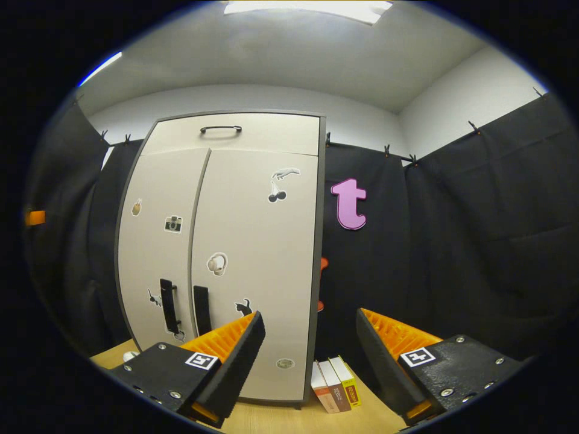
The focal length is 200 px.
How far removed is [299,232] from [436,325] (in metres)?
0.814

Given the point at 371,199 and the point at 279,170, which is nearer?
the point at 279,170

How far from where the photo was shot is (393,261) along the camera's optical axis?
0.796 meters

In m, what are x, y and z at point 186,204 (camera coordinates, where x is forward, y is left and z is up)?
(0.355, 0.215, 0.030)

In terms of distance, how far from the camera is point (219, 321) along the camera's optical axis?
1.050 feet

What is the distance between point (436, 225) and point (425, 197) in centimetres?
19.2

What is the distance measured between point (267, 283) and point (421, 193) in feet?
3.040

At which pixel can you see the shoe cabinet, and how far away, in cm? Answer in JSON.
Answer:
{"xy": [234, 254], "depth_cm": 35.4}

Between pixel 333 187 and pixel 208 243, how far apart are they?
0.695 metres

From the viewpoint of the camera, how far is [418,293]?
69.5 centimetres

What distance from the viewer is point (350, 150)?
985 millimetres

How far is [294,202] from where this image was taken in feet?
1.292

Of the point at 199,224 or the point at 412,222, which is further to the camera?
the point at 412,222

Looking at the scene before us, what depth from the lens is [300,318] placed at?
1.128ft

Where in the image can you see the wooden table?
(282,419)

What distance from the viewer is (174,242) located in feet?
1.095

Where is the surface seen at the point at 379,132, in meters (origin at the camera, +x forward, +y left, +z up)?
(1.595, -0.883, 0.984)

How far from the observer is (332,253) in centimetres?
82.7

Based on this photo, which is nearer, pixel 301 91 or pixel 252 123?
pixel 252 123
